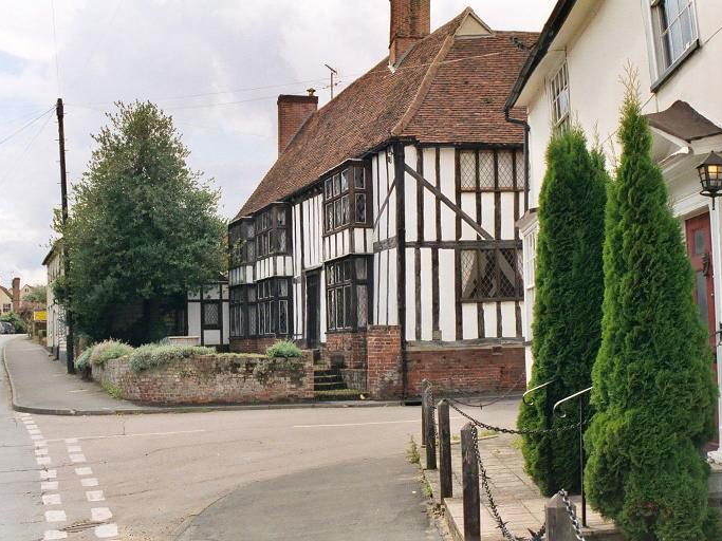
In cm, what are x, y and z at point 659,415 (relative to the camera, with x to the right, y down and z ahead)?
(215, 105, 633)

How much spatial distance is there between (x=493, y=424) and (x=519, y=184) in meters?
8.46

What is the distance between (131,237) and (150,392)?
10679 millimetres

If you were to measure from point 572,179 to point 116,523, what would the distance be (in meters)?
5.88

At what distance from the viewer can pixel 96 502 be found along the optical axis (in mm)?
10423

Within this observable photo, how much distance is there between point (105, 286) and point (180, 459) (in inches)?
721

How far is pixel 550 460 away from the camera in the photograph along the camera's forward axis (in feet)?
27.7

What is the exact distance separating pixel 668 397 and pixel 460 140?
1693 centimetres

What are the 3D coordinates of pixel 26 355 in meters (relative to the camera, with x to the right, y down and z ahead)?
(-17.26, 4.40, 45.74)

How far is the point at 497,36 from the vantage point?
2641cm

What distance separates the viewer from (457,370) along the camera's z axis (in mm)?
22741

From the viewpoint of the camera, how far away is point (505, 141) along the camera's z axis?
2279cm

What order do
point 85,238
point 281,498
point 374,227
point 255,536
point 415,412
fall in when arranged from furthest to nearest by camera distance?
point 85,238
point 374,227
point 415,412
point 281,498
point 255,536

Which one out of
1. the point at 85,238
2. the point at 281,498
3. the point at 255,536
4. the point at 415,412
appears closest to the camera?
the point at 255,536

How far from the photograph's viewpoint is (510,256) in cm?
2299

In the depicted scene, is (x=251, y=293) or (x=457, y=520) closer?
(x=457, y=520)

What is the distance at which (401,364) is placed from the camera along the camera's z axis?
73.4 ft

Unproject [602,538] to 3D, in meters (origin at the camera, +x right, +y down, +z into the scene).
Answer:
(1.89, 2.10, 6.88)

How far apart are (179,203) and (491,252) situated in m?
13.5

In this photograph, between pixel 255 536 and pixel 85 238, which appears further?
pixel 85 238

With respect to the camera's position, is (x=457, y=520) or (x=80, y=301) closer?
(x=457, y=520)

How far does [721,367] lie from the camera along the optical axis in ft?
23.8

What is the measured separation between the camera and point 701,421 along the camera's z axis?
6327 mm
